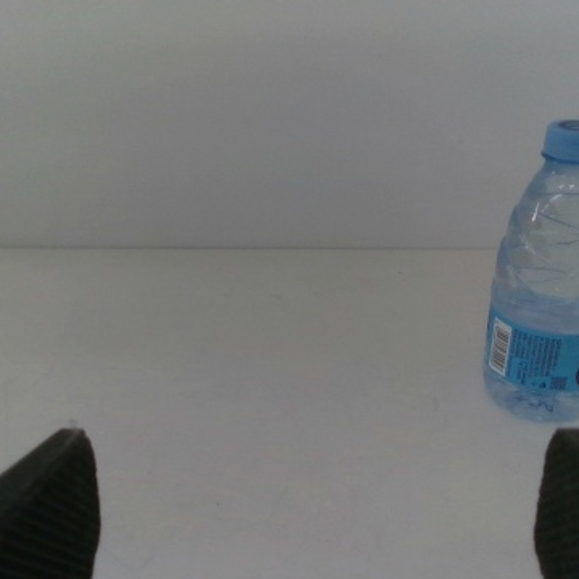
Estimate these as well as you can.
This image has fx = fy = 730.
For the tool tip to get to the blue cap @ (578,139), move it 14 centimetres right, 2 centimetres up and 25 centimetres forward.
